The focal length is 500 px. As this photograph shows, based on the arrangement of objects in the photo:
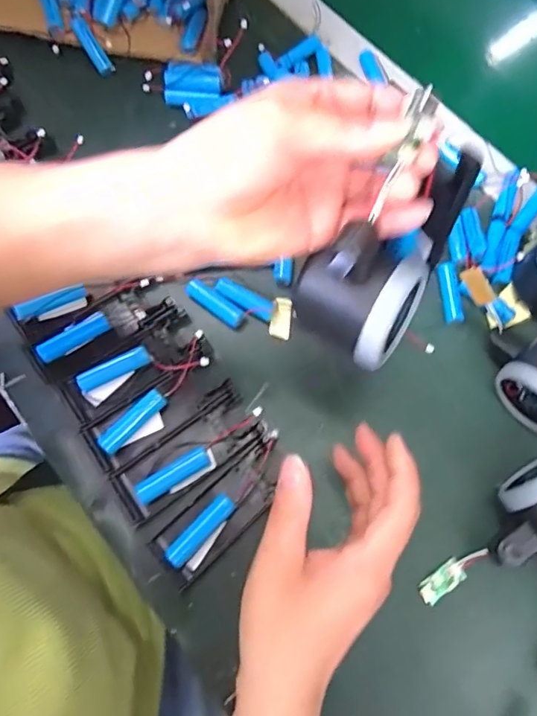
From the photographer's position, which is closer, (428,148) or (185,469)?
(428,148)

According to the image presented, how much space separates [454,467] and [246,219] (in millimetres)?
265

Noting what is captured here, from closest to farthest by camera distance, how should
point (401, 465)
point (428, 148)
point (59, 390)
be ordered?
point (428, 148), point (401, 465), point (59, 390)

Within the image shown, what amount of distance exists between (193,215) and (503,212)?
304mm

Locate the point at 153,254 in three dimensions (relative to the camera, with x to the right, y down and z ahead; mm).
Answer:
(-51, -50, 238)

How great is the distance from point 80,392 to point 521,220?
375 millimetres

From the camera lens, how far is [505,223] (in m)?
0.396

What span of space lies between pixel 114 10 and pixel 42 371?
1.104ft

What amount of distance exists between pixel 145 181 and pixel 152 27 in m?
0.345

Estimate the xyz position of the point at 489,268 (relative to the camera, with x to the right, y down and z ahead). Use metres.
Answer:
(0.184, -0.076, 0.386)

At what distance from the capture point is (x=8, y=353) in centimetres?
39.6

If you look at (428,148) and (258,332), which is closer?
(428,148)

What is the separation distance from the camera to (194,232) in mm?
220

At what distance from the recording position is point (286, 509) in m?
0.252

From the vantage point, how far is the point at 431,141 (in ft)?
0.649

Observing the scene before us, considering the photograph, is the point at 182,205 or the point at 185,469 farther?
the point at 185,469

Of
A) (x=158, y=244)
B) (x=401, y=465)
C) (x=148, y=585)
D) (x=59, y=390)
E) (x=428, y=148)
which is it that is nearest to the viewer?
(x=428, y=148)

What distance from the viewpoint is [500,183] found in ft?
1.304

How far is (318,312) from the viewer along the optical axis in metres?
0.264

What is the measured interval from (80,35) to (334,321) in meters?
0.390

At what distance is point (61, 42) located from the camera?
1.541ft

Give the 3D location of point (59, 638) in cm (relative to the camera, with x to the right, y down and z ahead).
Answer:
(-9.7, 13.2, 27.4)

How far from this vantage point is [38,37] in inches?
18.61
